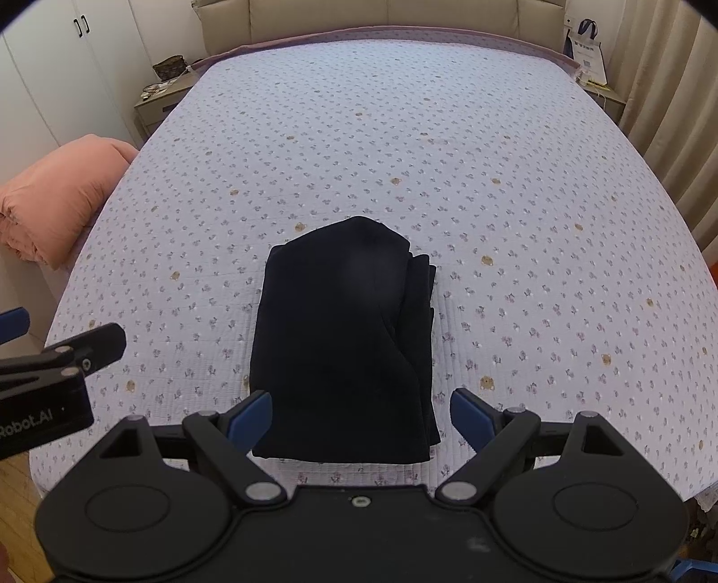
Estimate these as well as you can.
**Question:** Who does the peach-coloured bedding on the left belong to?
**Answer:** The photo can't tell us that.

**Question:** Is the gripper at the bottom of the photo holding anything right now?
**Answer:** No, its two jaws are spread apart and it doesn't appear to be gripping anything.

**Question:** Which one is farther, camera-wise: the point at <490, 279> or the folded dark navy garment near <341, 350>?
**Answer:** the point at <490, 279>

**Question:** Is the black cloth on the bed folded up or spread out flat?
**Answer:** It is folded into a roughly rectangular bundle.

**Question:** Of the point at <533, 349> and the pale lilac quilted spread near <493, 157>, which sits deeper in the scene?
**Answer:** the pale lilac quilted spread near <493, 157>

